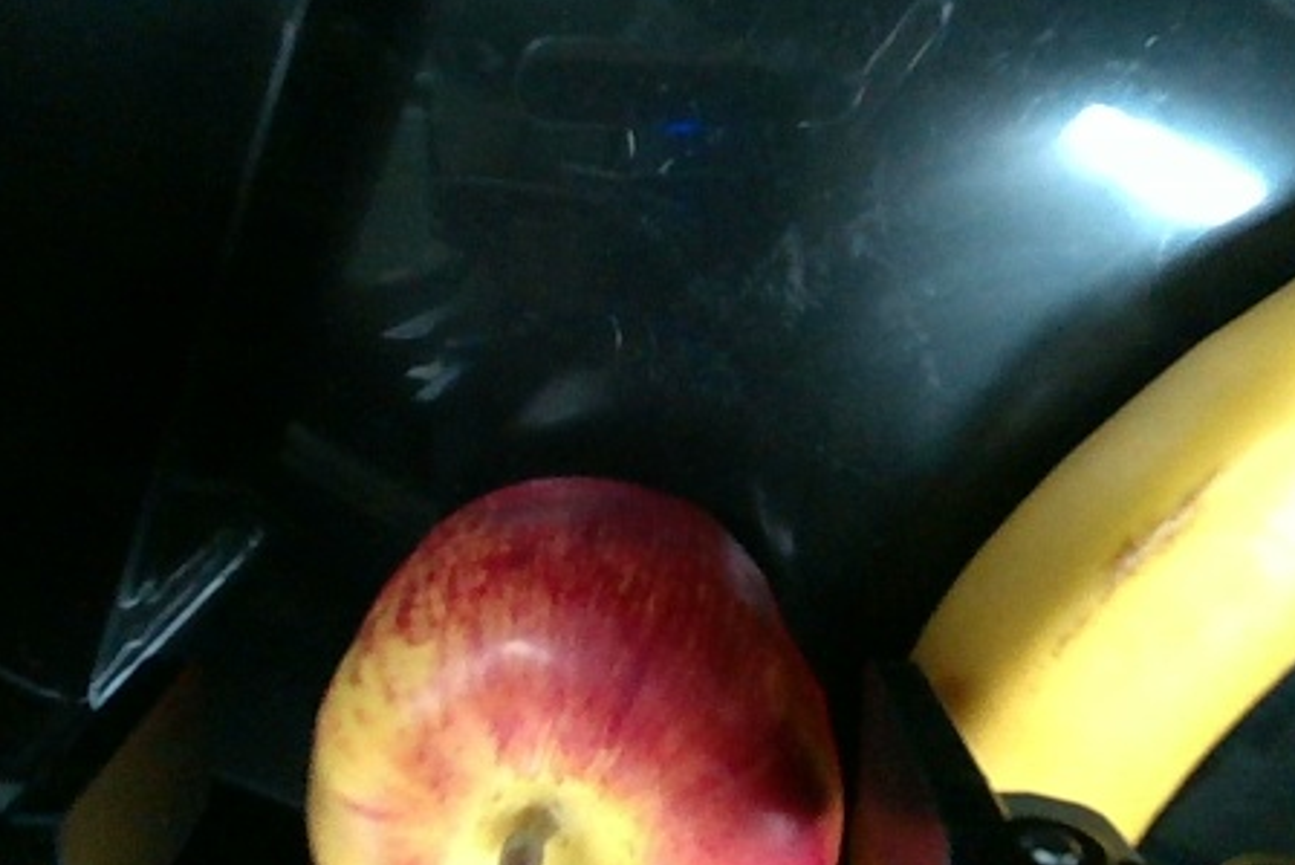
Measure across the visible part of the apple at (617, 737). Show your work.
True span ≈ 6.6 cm
Edges: (316, 737), (833, 737)
Span in the image = 833 - 316 = 517 px
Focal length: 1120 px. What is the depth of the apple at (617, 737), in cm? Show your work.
Distance = focal length * true span / span in the image = 1120 * 6.6 / 517 = 14.3 cm
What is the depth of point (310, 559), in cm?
19.9
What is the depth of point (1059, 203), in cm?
17.3
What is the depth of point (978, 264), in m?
0.176
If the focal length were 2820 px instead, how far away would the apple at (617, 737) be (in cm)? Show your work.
Distance = focal length * true span / span in the image = 2820 * 6.6 / 517 = 36.0 cm
